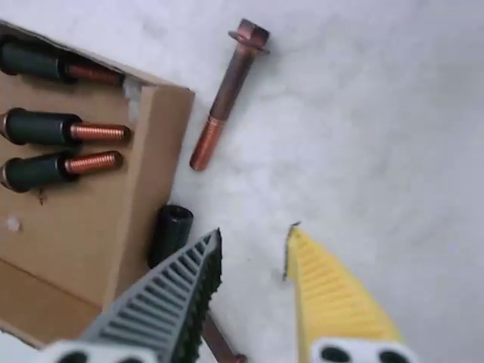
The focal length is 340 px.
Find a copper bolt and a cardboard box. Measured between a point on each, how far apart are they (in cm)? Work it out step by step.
Copper bolt: pixel (108, 160), depth ≈ 19.9 cm
Cardboard box: pixel (76, 253), depth ≈ 23.6 cm
Gap across the image ≈ 7.2 cm
Depth gap = 23.6 − 19.9 = 3.7 cm
Distance = √(gap across the image² + depth gap²) = √(7.2² + 3.7²) = 8.1 cm
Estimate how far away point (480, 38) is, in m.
0.148
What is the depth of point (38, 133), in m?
0.196
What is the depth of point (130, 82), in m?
0.184
